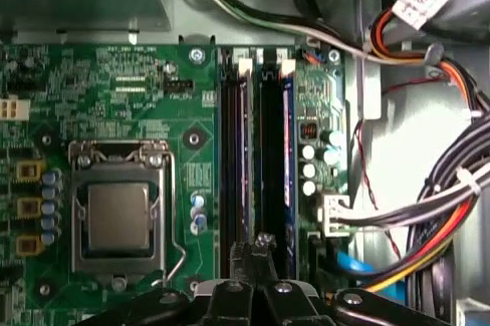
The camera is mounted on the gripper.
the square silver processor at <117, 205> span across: 1 inch
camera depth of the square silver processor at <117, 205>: 8 inches
